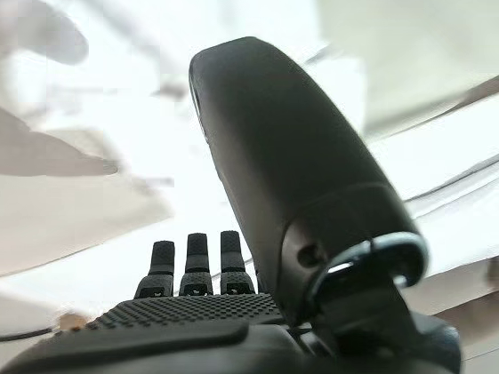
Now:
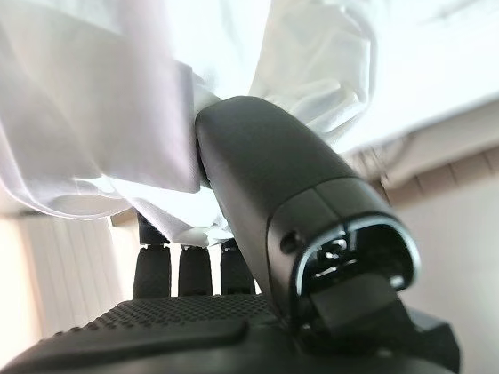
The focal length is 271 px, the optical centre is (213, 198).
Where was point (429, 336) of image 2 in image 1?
on the gripper
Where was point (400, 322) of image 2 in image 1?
on the gripper
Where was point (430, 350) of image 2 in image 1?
on the gripper
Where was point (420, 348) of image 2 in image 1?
on the gripper
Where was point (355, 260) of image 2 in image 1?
on the gripper
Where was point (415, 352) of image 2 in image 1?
on the gripper
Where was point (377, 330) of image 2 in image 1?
on the gripper
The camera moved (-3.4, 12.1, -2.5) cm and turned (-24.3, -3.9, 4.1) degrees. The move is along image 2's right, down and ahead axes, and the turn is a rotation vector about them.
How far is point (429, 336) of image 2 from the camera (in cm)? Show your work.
In image 1: it moves with the camera, so can't triangulate
Estimated depth ≈ 4.4 cm
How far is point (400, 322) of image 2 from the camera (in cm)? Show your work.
In image 1: it moves with the camera, so can't triangulate
Estimated depth ≈ 4.4 cm
